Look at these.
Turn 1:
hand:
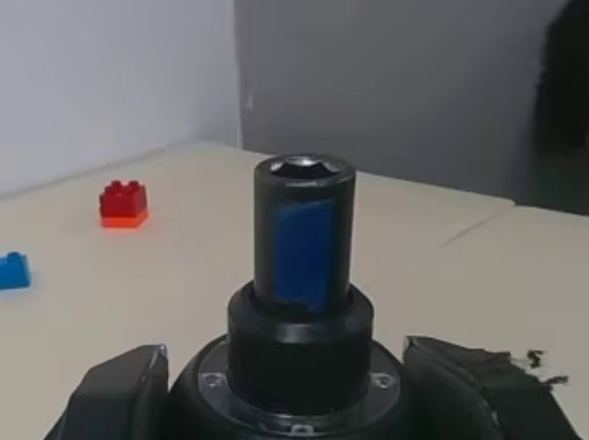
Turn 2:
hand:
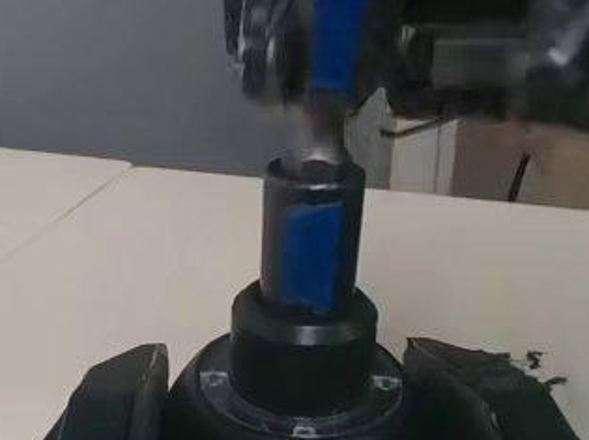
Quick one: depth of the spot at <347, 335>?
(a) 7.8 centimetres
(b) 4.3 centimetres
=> a
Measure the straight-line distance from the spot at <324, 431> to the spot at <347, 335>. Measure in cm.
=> 1.1 centimetres
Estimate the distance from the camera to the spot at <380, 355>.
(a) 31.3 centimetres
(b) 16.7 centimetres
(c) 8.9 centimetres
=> c
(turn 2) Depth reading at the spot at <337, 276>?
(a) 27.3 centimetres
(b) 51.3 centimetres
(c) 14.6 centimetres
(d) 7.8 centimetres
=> d
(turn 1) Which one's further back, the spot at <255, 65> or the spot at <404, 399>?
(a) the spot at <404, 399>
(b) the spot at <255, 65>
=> b
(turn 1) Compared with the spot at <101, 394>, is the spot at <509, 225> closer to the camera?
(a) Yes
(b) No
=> b
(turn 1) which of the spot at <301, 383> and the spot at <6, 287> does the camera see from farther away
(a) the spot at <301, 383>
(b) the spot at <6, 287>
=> b
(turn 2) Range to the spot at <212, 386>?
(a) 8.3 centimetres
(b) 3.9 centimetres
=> a
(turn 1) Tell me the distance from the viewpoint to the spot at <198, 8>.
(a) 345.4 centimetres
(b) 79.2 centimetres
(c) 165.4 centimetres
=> b
